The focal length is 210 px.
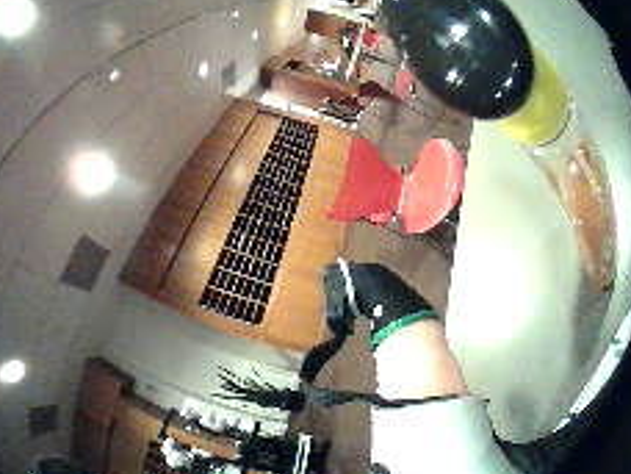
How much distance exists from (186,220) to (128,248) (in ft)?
3.189

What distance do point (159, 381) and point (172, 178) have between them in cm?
310.2

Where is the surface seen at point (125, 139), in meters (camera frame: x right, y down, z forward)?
(-2.049, -1.026, 1.613)

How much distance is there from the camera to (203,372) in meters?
2.385

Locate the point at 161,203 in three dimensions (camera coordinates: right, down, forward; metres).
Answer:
(-2.383, -0.479, 2.790)

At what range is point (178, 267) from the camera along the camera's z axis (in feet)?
8.531

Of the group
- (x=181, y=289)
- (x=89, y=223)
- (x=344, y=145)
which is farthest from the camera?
(x=344, y=145)

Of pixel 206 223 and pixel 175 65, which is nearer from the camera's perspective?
pixel 175 65

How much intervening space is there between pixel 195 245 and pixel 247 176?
1.448m

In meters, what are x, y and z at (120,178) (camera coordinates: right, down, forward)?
(-2.226, -0.623, 1.774)

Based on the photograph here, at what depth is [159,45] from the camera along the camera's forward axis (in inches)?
53.20

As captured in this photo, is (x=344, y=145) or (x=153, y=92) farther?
(x=344, y=145)

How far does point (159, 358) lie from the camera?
226.9 cm

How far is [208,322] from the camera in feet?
8.156

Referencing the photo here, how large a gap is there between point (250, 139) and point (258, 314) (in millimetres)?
3091

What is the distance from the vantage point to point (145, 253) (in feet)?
8.158

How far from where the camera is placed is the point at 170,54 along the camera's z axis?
5.168 feet

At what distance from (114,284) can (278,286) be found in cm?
239.1

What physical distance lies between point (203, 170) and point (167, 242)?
1.365 meters

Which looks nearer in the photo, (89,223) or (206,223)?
(89,223)

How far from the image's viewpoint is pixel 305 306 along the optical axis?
2.837 m

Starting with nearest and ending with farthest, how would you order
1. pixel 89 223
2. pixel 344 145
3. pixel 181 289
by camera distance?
pixel 89 223 → pixel 181 289 → pixel 344 145

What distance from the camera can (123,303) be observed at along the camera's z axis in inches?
91.96
